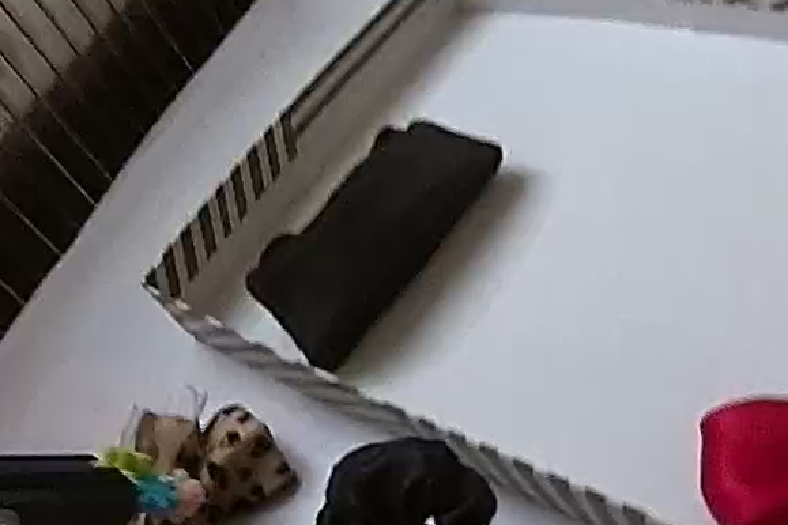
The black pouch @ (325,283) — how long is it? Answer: 10.0 cm
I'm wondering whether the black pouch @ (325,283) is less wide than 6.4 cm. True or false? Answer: true
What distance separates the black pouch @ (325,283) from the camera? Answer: 29.2 cm
